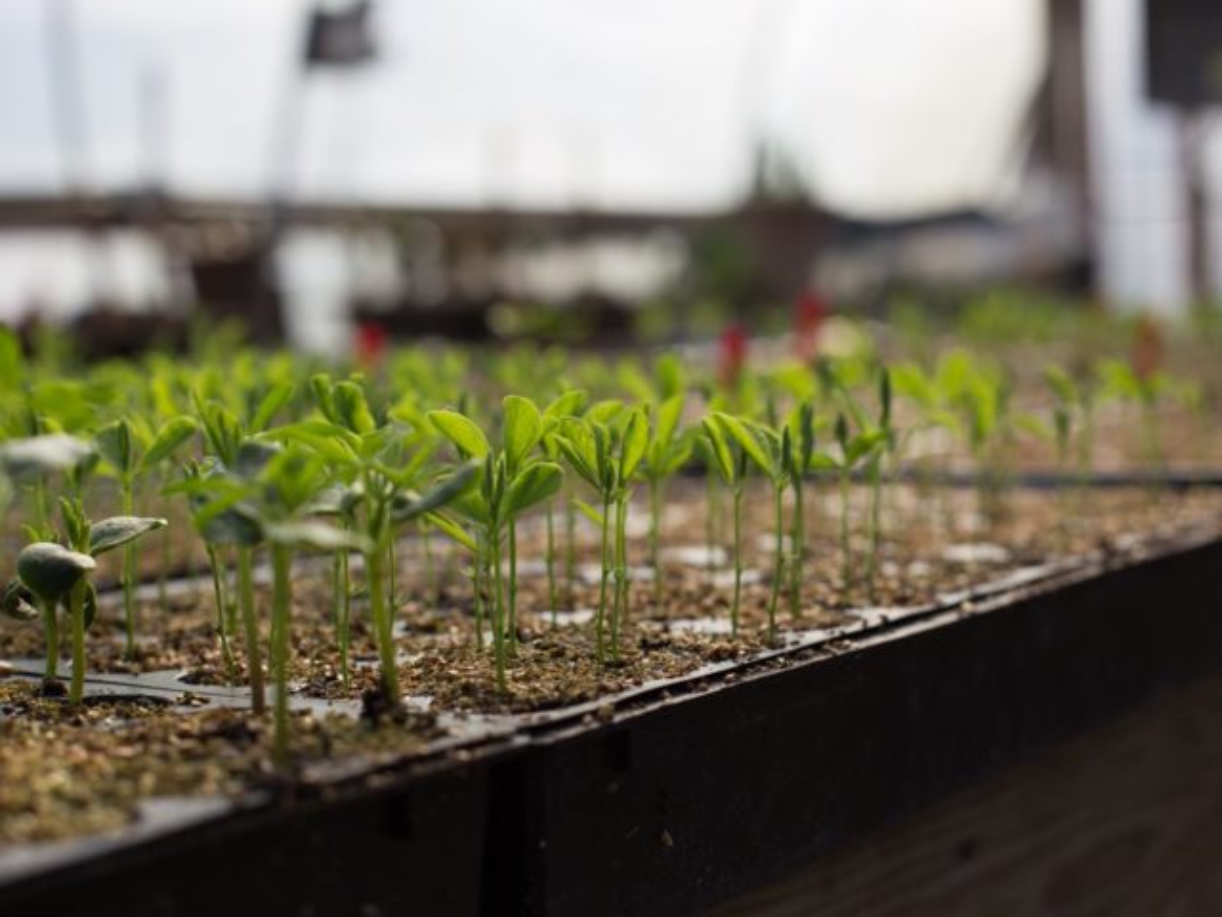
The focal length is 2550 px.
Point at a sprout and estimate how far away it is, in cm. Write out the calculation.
Location: (69, 579)
Endpoints: (44, 673), (92, 524)
Apparent size = √((92 − 44)² + (673 − 524)²) = 157 px
Real size ≈ 3.5 cm
Distance = focal length × real size ÷ apparent size = 2550 × 3.5 ÷ 157 = 56.8 cm
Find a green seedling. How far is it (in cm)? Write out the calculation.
Location: (501, 503)
Endpoints: (505, 400), (505, 686)
Apparent size = 686 − 400 = 286 px
Real size ≈ 6.7 cm
Distance = focal length × real size ÷ apparent size = 2550 × 6.7 ÷ 286 = 59.7 cm
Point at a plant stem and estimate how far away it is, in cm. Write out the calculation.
Location: (281, 648)
Endpoints: (281, 545), (281, 768)
Apparent size = 768 − 545 = 223 px
Real size ≈ 4.7 cm
Distance = focal length × real size ÷ apparent size = 2550 × 4.7 ÷ 223 = 53.7 cm
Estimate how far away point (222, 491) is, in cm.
53.1
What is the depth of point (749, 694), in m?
0.607
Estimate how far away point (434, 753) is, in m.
0.527
